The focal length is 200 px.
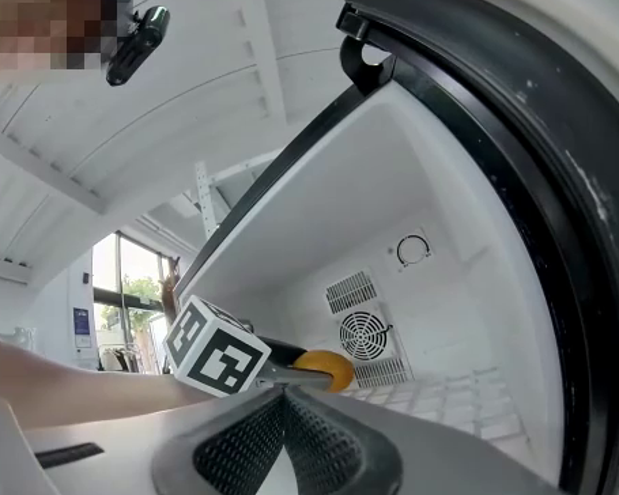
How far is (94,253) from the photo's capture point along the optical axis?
2.81 m

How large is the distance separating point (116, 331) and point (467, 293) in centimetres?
496.3

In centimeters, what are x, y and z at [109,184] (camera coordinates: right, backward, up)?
(-182.9, -141.9, 69.0)

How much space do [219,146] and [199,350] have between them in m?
1.89

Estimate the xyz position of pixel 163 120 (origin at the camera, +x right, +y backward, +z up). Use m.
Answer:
(-1.089, -1.299, 1.054)

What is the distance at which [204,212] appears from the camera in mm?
782

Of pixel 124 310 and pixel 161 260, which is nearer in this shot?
pixel 124 310

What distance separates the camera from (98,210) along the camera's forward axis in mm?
1391

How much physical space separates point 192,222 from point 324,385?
5861 millimetres

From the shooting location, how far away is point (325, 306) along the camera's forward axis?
361 millimetres

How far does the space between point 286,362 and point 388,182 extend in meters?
0.27

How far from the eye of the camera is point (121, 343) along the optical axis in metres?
2.78

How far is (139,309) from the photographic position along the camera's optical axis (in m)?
3.67

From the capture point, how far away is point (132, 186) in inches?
60.64

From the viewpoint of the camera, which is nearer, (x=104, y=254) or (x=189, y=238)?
(x=104, y=254)

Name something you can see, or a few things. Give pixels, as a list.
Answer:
- open fridge door (557, 208)

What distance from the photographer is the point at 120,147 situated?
49.20 inches

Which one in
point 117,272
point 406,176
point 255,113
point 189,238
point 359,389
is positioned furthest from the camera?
point 189,238
